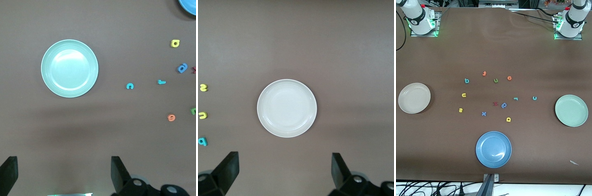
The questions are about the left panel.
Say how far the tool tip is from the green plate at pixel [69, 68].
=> The green plate at pixel [69, 68] is located 0.434 metres from the end effector's fingertips.
